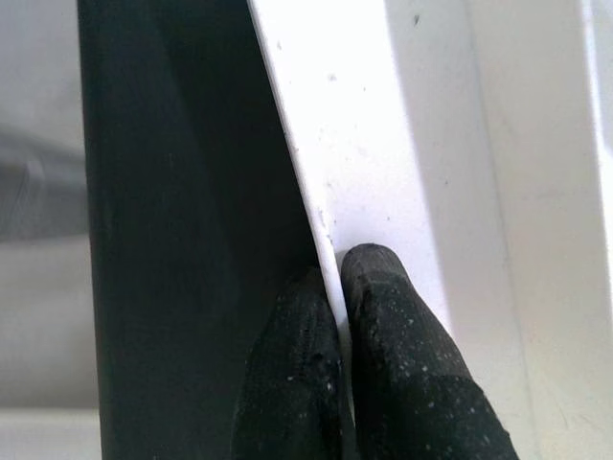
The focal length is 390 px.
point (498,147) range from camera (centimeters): 12.3
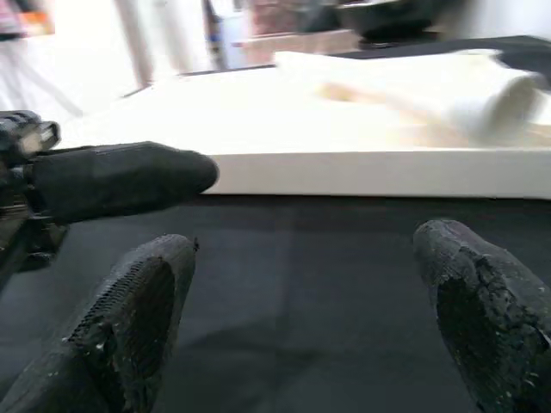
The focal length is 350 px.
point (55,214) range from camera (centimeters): 14.2
